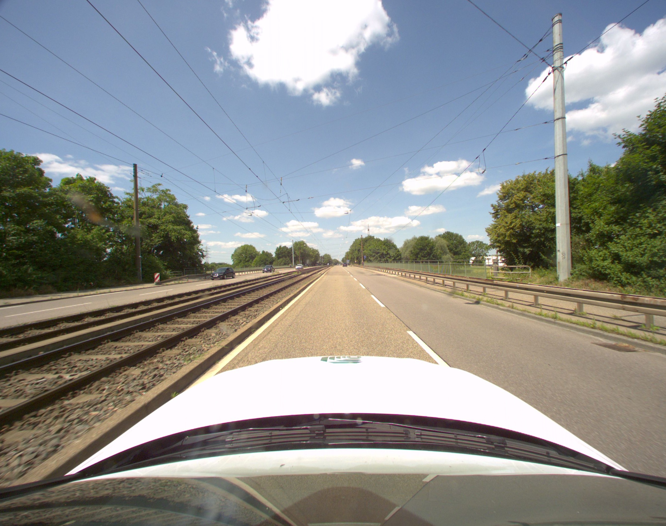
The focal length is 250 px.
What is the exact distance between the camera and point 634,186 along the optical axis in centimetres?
893

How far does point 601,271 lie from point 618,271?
0.83m

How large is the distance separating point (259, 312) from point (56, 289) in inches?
842

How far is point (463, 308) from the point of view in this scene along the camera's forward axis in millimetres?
8149

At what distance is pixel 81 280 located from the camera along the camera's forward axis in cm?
1959

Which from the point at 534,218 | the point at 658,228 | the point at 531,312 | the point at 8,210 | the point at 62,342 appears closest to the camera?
the point at 62,342

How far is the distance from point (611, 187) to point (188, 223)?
3945 centimetres

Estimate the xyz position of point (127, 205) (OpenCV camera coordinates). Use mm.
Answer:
(-25600, -6792, 30405)

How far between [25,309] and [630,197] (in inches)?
987

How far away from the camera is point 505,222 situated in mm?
16902

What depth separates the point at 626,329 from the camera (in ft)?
16.5

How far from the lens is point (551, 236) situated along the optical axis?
1309 cm

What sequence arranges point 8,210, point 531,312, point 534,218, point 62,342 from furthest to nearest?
point 8,210 → point 534,218 → point 531,312 → point 62,342

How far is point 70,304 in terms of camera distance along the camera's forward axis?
12.1 m

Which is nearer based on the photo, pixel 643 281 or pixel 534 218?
pixel 643 281

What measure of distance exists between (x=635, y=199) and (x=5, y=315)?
949 inches

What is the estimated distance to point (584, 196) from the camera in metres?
11.7

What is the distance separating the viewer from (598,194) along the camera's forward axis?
11.3 meters

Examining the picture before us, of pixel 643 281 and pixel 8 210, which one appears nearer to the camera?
pixel 643 281

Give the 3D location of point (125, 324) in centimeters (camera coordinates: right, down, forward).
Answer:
(-512, 150, 600)

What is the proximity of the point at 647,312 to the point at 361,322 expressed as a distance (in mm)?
5576

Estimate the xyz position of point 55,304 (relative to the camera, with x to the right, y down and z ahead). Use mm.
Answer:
(-14096, 2135, 12433)

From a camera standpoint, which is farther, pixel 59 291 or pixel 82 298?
pixel 59 291
